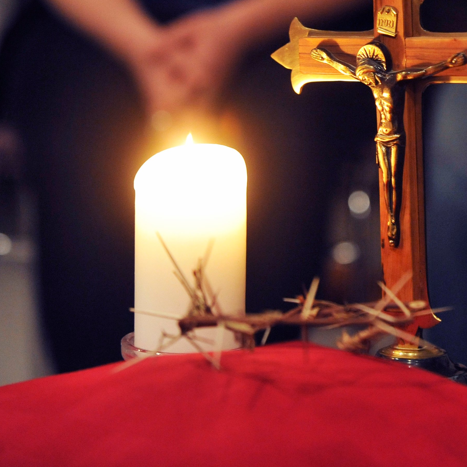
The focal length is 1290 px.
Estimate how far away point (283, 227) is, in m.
1.49
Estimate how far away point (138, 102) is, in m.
1.51
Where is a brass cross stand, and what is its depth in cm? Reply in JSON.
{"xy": [400, 116], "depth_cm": 85.3}
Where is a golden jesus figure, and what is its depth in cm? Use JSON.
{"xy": [385, 114], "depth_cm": 84.6}
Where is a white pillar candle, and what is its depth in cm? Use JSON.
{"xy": [187, 230], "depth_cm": 80.5}
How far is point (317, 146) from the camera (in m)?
1.51
